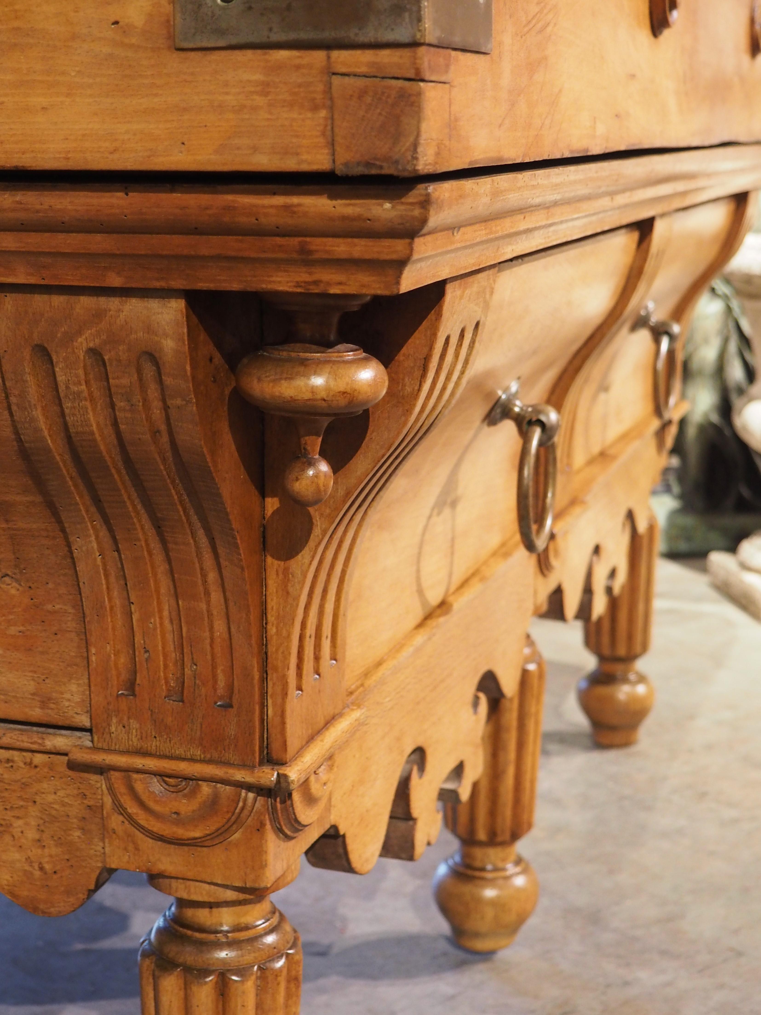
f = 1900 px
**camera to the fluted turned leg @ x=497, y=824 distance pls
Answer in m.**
1.95 m

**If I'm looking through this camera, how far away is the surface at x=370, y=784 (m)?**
1.35 m

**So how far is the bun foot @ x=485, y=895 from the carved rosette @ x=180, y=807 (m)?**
0.84 m

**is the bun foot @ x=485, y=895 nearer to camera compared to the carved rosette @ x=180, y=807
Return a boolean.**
false

